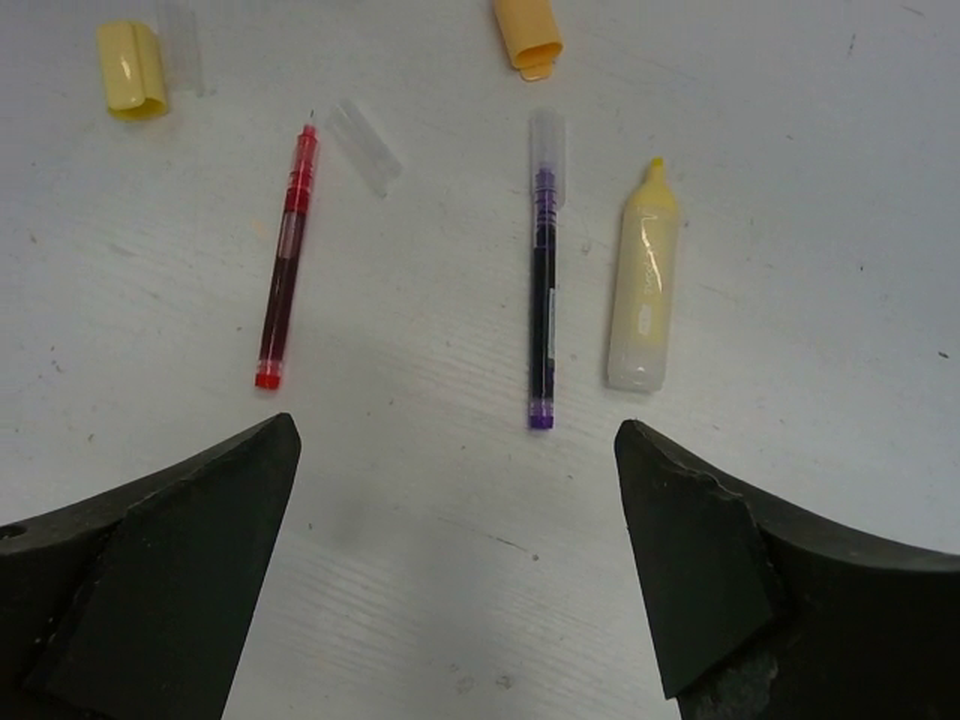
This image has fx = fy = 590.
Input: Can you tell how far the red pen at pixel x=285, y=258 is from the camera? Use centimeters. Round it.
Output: Approx. 24 centimeters
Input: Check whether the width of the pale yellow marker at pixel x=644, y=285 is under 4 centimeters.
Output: Yes
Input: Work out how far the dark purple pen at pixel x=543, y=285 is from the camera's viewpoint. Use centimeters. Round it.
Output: Approx. 25 centimeters
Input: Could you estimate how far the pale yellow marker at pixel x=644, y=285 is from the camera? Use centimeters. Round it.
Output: Approx. 24 centimeters
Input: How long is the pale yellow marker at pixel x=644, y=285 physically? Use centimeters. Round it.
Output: Approx. 10 centimeters
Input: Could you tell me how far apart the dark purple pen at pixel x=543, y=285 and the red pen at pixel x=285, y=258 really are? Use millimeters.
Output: Approx. 107 millimeters
